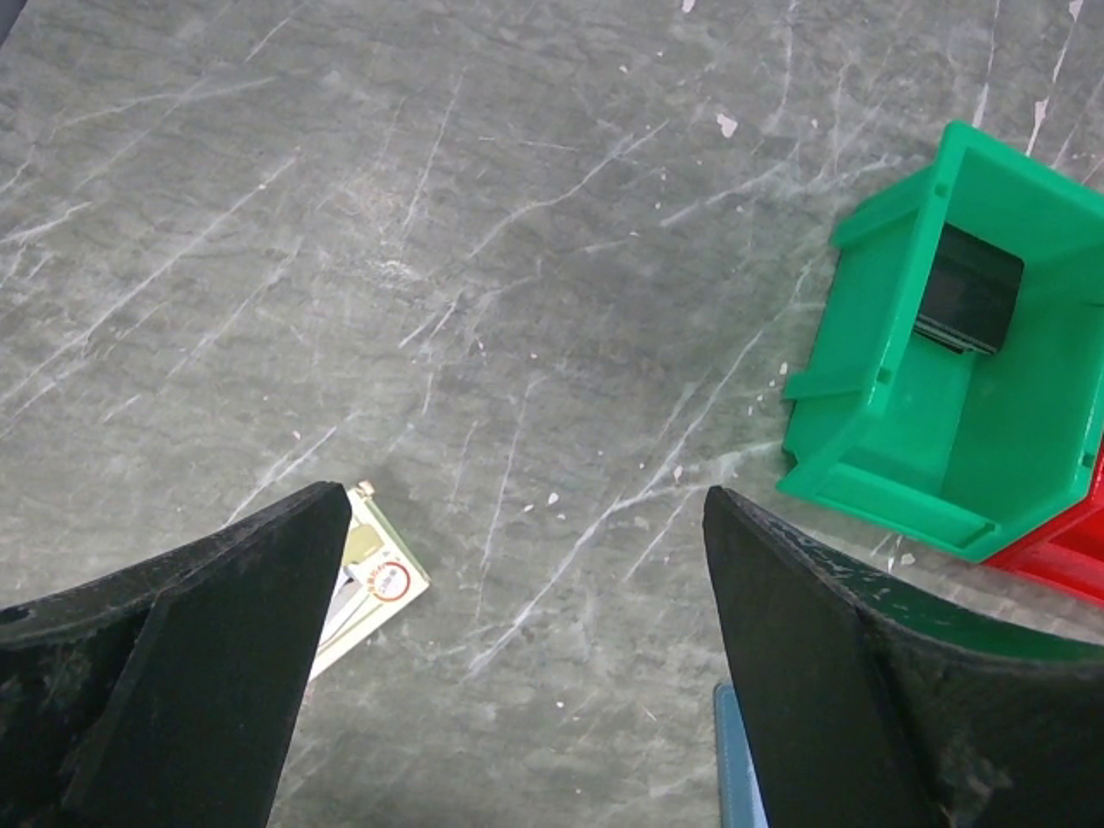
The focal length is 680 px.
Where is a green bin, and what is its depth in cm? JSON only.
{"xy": [956, 449], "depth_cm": 37.7}
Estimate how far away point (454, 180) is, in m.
0.336
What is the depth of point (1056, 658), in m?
0.063
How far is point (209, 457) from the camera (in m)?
0.309
